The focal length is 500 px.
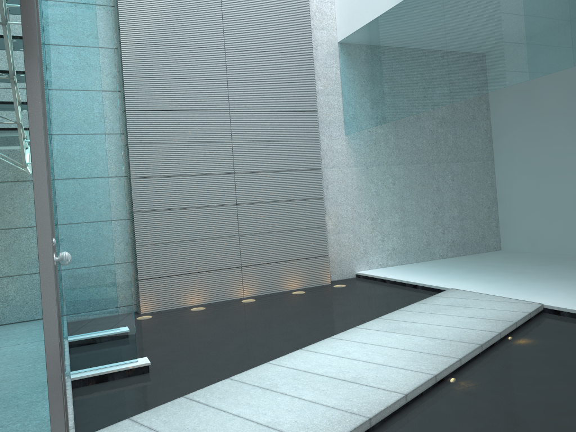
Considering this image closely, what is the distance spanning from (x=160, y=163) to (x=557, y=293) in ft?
11.5

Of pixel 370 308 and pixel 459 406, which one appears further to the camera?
pixel 370 308

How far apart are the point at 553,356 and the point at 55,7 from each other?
327cm

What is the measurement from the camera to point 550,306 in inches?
136

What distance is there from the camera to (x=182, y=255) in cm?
470

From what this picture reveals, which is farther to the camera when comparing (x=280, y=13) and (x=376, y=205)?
(x=376, y=205)

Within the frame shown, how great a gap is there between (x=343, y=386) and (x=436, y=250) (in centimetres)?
429

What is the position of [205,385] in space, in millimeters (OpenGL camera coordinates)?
(-425, -961, -2571)

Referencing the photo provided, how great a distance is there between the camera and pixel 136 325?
409 centimetres

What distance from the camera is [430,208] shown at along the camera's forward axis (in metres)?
6.20

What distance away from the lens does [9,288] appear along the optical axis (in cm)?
425

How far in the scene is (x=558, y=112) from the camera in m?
5.79

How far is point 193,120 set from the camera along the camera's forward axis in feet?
15.7

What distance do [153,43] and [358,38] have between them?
215cm

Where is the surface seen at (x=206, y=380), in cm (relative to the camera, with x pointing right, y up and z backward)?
(-43, -96, -264)

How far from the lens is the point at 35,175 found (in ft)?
3.50

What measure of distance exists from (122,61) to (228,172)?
141 centimetres

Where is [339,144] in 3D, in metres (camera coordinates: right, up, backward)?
(0.59, 0.62, -5.69)

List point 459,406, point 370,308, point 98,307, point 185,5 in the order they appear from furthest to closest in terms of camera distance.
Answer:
point 185,5 → point 370,308 → point 98,307 → point 459,406

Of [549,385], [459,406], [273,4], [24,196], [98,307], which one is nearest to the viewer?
[459,406]

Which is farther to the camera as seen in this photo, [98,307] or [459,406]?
[98,307]

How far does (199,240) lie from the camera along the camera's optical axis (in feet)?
15.7

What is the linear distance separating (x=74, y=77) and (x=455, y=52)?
2.94 m
